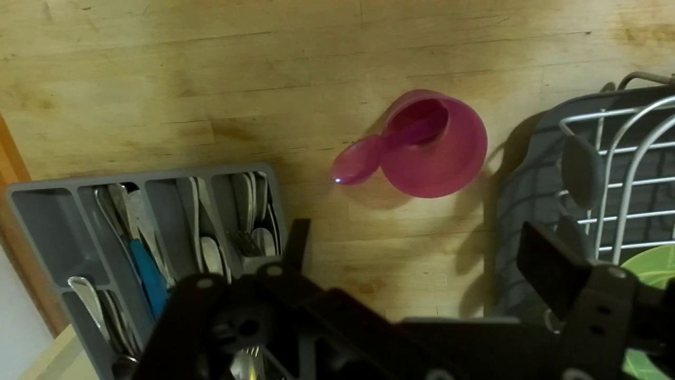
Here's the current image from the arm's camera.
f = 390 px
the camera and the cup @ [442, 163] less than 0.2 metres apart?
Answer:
no
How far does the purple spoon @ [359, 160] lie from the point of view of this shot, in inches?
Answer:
approx. 9.4 inches
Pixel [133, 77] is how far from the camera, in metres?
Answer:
approx. 0.350 metres
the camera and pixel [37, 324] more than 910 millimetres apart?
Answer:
yes
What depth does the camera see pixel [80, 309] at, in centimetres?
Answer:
approx. 41.2 centimetres
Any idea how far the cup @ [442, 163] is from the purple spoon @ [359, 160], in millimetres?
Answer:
approx. 111 millimetres
